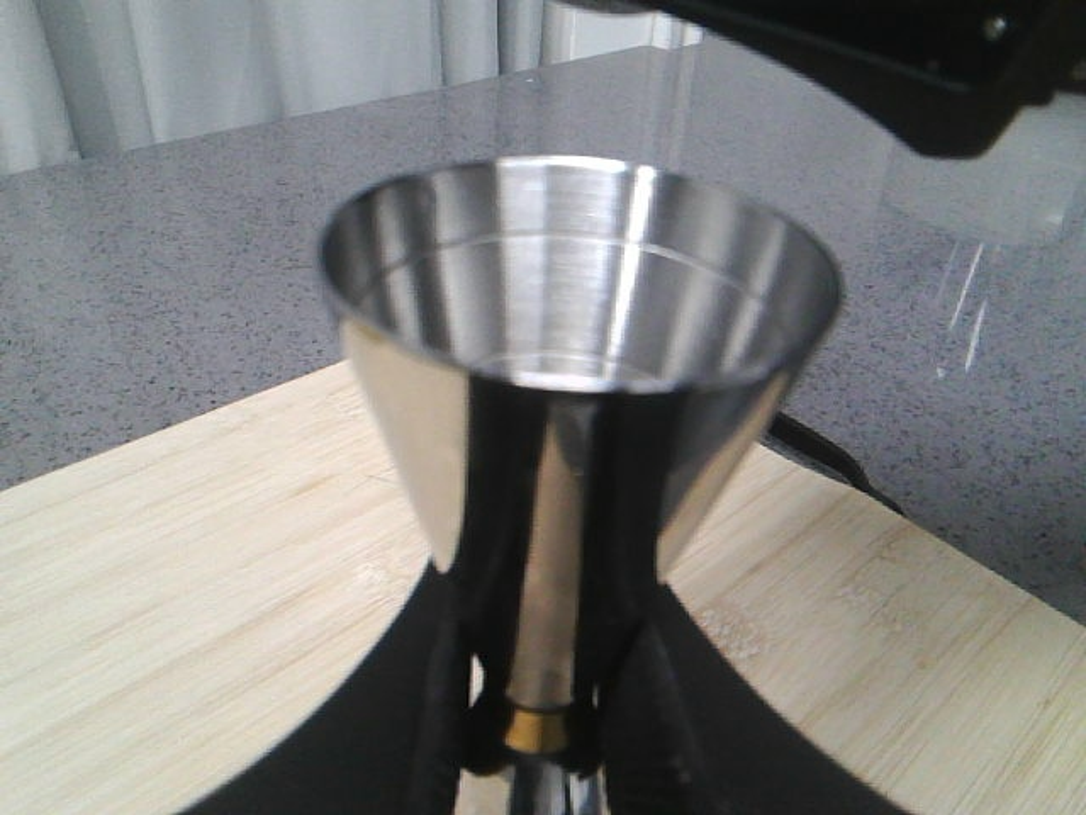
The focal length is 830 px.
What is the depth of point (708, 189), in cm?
9.9
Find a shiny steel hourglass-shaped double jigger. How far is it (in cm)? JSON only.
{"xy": [574, 331], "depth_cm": 10.6}
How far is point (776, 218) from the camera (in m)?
0.09
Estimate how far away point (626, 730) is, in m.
0.07
